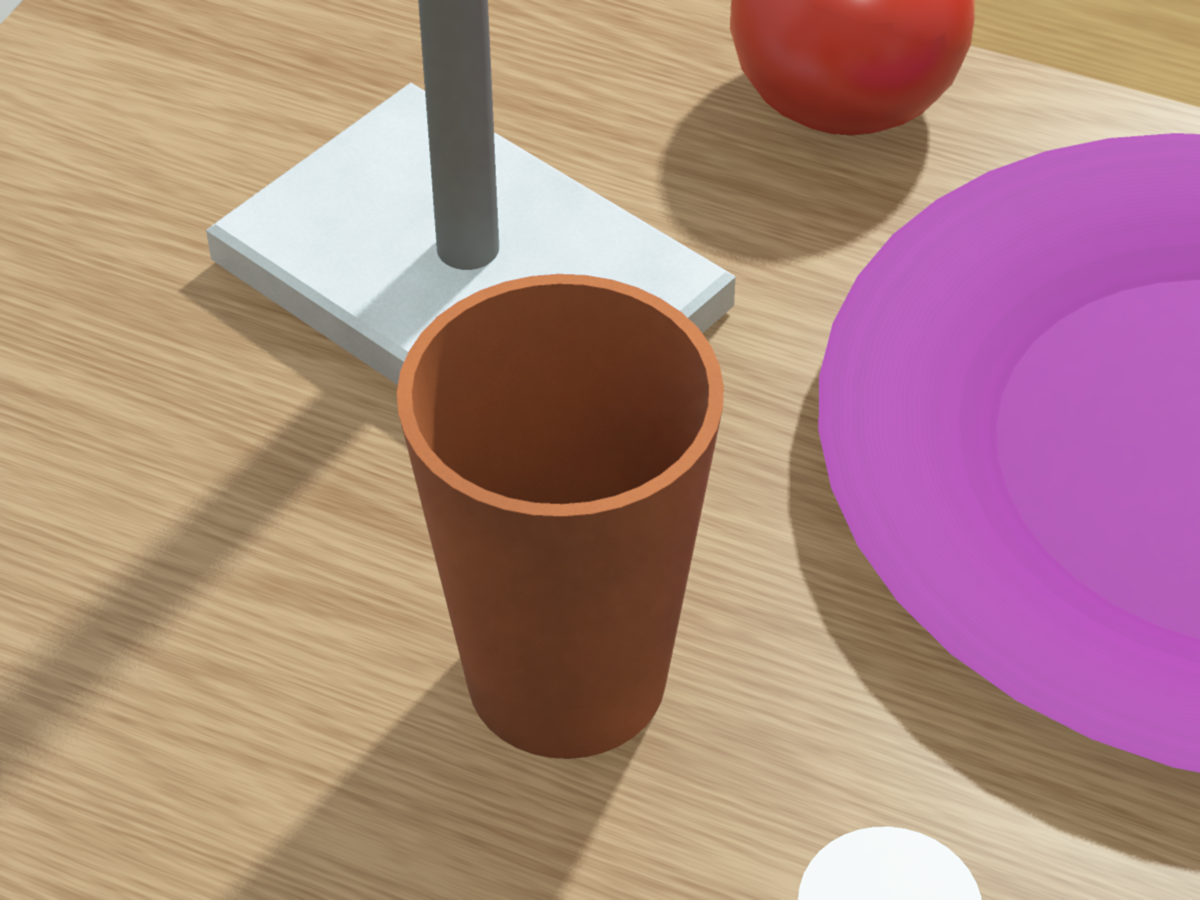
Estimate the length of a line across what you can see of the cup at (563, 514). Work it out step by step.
Real size ≈ 6.1 cm
Opposite edges: (432, 547), (708, 478)
Apparent size = √((708 − 432)² + (547 − 478)²) = 284 px
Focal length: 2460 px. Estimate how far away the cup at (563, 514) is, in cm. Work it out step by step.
Distance = focal length × real size / apparent size = 2460 × 6.1 / 284 = 52.8 cm
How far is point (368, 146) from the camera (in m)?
0.68
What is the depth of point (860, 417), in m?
0.61
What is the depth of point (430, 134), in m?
0.61
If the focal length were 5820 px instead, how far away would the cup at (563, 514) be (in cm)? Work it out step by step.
Distance = focal length × real size / apparent size = 5820 × 6.1 / 284 = 125.0 cm
